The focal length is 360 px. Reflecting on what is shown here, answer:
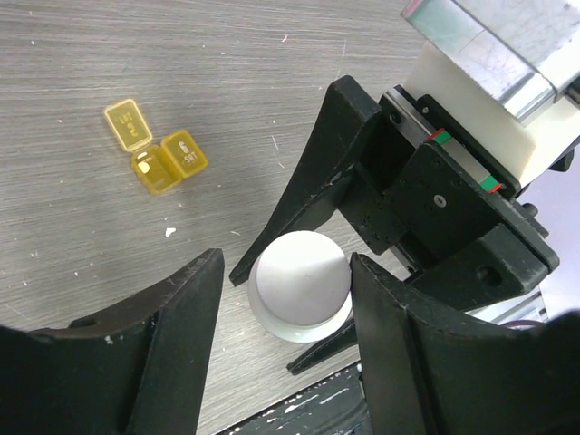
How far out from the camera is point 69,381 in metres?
0.051

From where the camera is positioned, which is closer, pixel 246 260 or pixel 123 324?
pixel 123 324

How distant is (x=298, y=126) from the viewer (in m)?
0.419

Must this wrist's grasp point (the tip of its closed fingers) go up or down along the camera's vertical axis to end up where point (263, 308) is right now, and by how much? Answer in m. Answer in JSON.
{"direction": "down", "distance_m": 0.019}

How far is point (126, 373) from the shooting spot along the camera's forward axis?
6.2 cm

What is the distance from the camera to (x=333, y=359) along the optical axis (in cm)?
39.4

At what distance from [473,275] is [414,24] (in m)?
0.083

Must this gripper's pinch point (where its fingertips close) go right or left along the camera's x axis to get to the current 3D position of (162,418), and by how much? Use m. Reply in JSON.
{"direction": "left", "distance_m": 0.027}

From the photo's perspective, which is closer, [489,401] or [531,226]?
[489,401]

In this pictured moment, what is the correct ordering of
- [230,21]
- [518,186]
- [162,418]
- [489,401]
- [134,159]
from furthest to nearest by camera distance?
[230,21], [134,159], [518,186], [162,418], [489,401]

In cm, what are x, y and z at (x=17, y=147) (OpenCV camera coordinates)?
(-22.0, -5.8, 28.3)

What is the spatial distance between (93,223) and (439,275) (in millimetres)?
281

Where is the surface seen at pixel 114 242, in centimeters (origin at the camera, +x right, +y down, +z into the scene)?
(-15.3, 2.0, 30.7)

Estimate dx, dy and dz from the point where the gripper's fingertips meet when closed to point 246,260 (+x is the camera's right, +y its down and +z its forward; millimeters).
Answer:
(-21, 5, 38)

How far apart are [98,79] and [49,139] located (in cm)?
7.1

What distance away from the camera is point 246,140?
1.260 feet

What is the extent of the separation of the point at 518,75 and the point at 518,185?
0.187 feet

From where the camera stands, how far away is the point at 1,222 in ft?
0.890

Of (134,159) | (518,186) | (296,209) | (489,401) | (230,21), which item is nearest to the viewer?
(489,401)

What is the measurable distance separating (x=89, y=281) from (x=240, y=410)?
0.182 metres

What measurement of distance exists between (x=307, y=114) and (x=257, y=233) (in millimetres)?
161

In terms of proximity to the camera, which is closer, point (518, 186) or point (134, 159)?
point (518, 186)

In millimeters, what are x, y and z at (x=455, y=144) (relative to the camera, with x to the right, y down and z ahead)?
(59, -27, 127)

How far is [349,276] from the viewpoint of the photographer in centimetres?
14.4

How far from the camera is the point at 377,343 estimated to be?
0.338 feet

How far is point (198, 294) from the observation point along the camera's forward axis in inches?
4.28

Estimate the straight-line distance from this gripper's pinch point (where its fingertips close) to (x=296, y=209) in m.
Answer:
0.030
